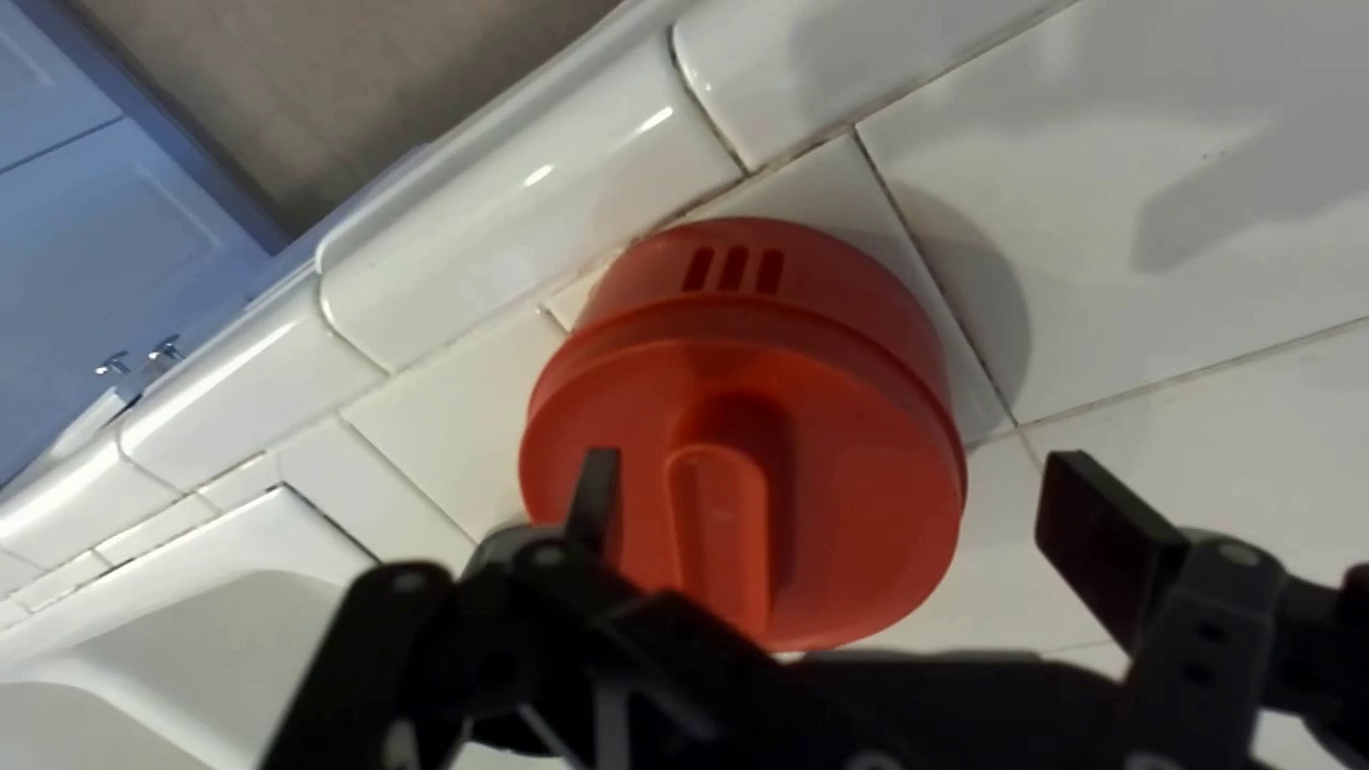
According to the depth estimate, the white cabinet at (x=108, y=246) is 1148 millimeters from the camera.
